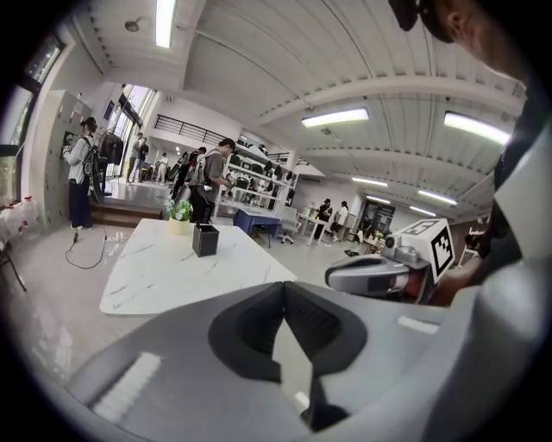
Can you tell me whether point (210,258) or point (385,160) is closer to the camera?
Point (210,258).
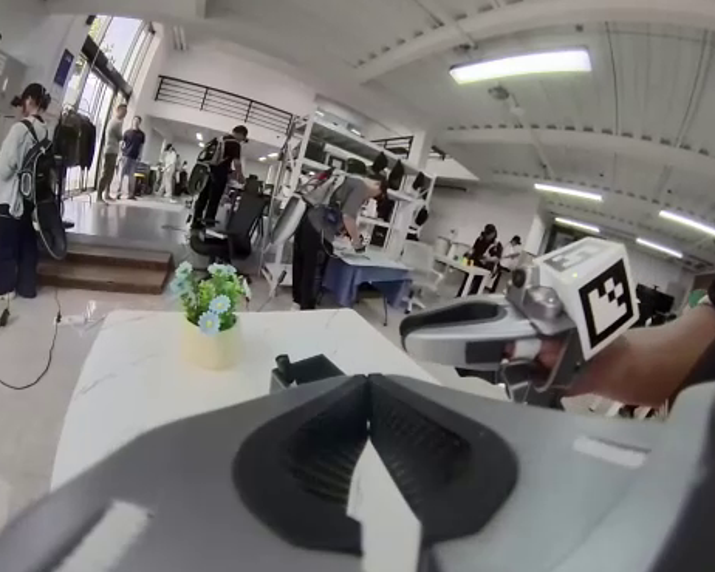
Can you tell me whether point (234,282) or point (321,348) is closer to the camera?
Point (234,282).
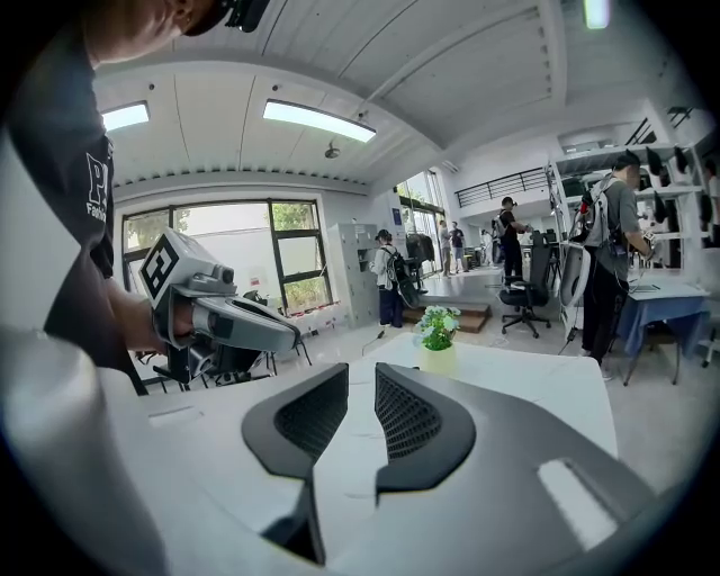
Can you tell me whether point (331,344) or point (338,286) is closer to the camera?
Point (331,344).
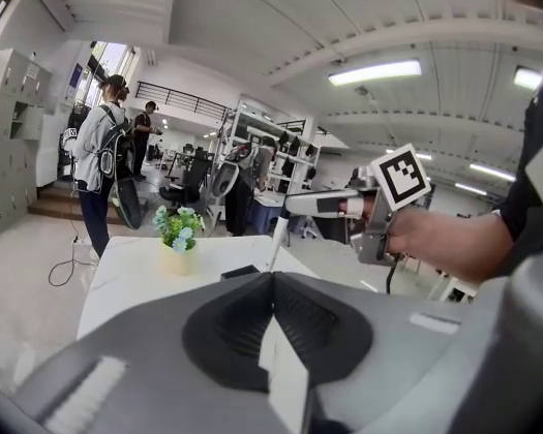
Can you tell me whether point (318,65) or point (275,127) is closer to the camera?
Point (318,65).
